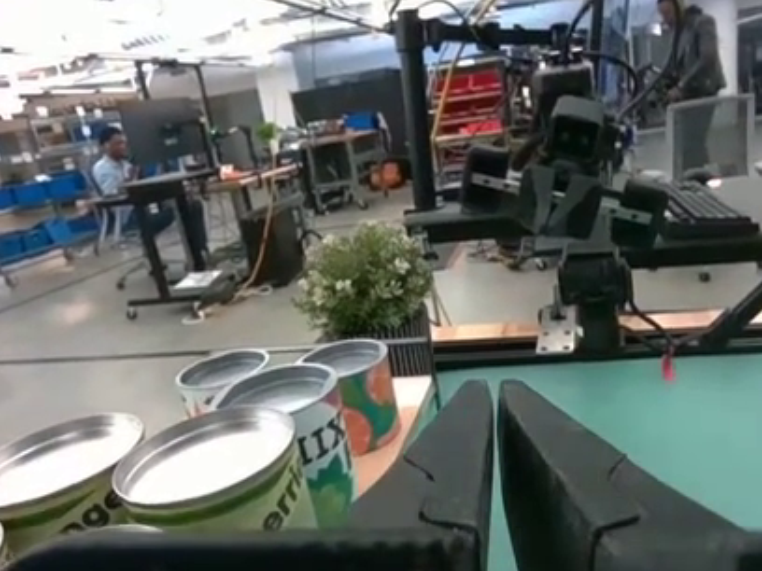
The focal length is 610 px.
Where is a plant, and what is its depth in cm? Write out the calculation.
Location: (365, 284)
Edges: (296, 302), (424, 261)
Apparent size = √((424 − 296)² + (302 − 261)²) = 134 px
Actual size ≈ 15.9 cm
Distance = focal length × actual size ÷ apparent size = 610 × 15.9 ÷ 134 = 72.4 cm
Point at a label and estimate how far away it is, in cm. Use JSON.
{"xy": [90, 512], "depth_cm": 21.8}
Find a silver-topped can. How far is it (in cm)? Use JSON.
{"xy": [198, 389], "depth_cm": 39.5}
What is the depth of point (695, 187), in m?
1.45
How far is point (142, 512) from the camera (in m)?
0.20
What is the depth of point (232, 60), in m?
5.32
